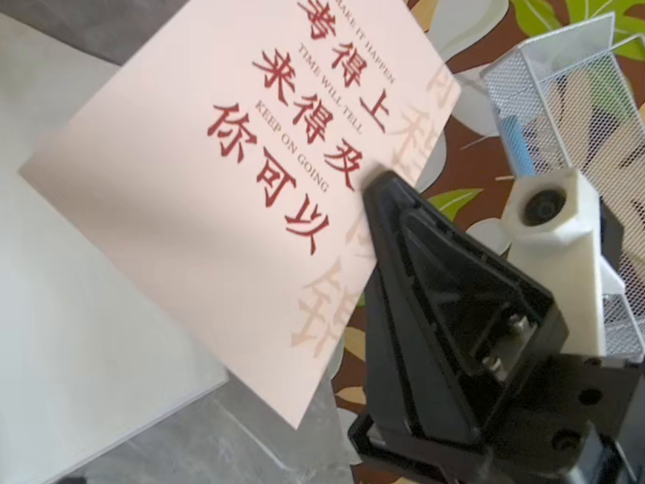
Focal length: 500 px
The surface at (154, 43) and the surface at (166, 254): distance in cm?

5.0cm

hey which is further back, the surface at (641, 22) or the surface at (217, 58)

The surface at (641, 22)

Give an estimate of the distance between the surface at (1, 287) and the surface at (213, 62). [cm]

19.8cm

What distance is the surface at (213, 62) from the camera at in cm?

13.3cm

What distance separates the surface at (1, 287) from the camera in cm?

25.3cm

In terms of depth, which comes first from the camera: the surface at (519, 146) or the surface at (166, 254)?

The surface at (166, 254)

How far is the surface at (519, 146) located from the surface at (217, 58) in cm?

40.2cm

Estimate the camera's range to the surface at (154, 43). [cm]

12.2cm

